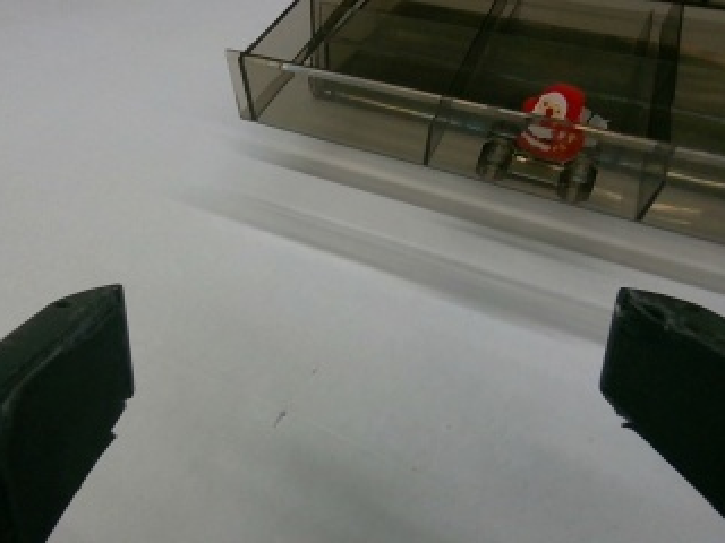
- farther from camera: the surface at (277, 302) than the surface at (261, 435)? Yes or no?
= Yes
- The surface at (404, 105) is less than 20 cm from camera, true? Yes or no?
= Yes
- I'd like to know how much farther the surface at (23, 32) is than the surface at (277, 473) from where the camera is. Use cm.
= 17.2
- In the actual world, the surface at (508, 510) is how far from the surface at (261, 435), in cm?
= 7.2
